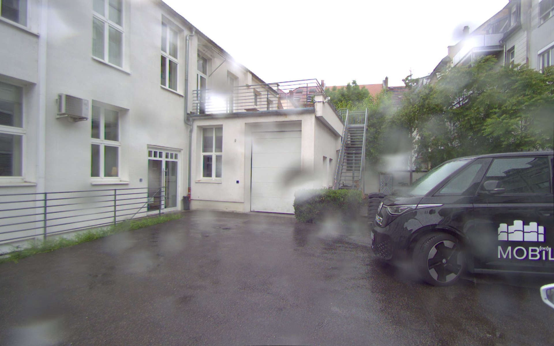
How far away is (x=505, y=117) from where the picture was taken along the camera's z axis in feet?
41.7

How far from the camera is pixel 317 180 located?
12.0 metres

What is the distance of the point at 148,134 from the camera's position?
34.8 feet

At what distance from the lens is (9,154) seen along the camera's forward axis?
7010 millimetres

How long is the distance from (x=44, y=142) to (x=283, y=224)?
8.19 m

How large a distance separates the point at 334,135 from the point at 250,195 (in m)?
6.43

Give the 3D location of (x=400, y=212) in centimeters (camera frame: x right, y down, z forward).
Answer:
(179, 53, 418)

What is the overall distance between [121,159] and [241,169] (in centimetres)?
439

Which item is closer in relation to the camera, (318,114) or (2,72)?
(2,72)

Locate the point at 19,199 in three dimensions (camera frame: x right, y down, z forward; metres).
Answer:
(-6.23, 0.56, 6.82)

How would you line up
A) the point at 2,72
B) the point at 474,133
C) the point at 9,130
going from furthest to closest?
the point at 474,133 → the point at 9,130 → the point at 2,72

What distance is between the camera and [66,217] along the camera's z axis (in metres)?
7.78

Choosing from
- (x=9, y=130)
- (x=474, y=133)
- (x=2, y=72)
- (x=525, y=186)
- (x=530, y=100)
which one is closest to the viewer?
(x=525, y=186)

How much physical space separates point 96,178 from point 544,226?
35.2 ft

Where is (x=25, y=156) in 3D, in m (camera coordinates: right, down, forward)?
(-6.34, -0.45, 7.11)

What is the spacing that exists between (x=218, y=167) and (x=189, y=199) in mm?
1913

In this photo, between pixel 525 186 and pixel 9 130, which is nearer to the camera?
pixel 525 186

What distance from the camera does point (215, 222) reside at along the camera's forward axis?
39.9 feet

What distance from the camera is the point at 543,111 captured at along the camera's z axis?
13045mm

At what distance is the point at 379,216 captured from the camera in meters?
4.79

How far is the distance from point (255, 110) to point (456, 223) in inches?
359

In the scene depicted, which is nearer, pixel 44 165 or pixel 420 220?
pixel 420 220

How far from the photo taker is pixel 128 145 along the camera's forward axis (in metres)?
9.78
